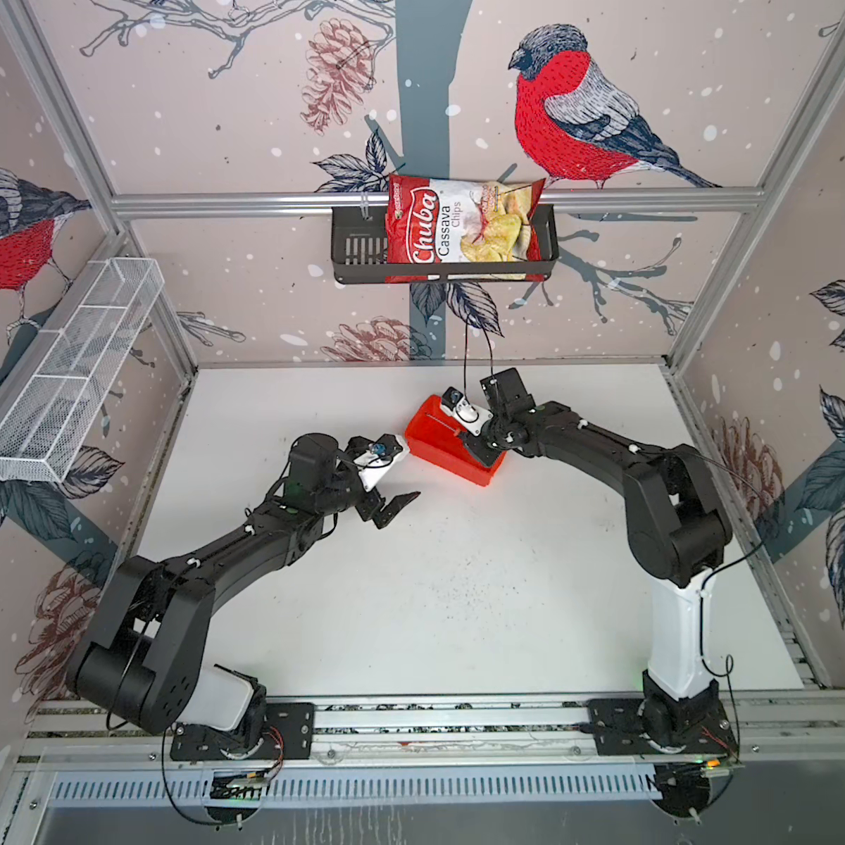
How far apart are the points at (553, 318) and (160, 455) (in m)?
0.942
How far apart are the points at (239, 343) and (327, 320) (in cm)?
22.7
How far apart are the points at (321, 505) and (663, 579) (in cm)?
43.9
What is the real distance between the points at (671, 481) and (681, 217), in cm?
63.8
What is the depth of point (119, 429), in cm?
100.2
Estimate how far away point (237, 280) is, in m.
1.101
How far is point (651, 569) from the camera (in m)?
0.567
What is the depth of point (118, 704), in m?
0.427
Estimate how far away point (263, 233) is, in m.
1.034
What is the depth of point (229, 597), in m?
0.527
